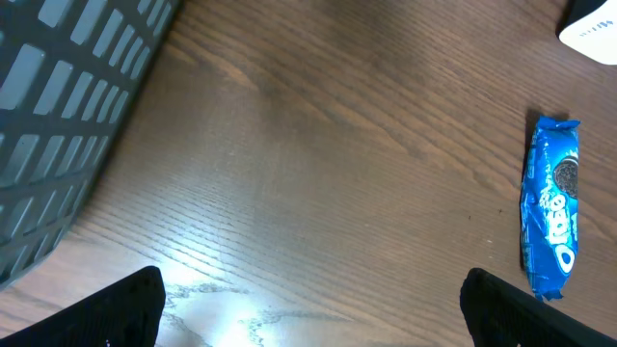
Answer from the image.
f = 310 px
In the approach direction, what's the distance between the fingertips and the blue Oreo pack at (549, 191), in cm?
approx. 21.8 centimetres
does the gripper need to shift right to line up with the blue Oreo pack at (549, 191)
yep
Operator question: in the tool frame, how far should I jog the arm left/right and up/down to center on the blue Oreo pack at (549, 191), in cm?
right: 25.5 centimetres, then down: 8.9 centimetres
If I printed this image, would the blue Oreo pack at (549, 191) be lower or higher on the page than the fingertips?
higher
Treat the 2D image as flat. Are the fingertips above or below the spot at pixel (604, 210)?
below
